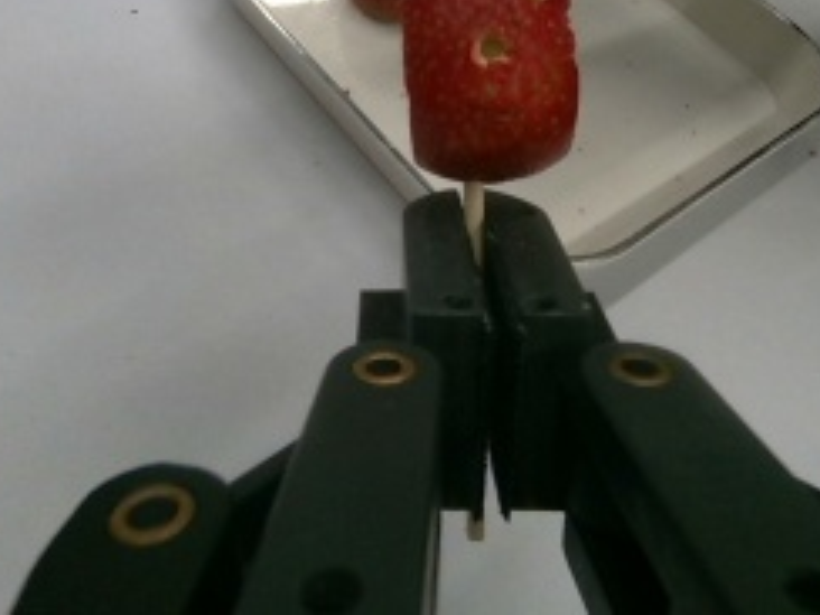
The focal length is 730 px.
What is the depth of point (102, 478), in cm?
12.7
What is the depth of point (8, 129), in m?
0.168
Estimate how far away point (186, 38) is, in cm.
19.8
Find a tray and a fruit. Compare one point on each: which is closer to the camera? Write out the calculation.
Tray: at (707, 78), depth ~ 23.0 cm
Fruit: at (488, 42), depth ~ 8.2 cm
Compare the depths: 8.2 < 23.0
Closer to the camera: fruit
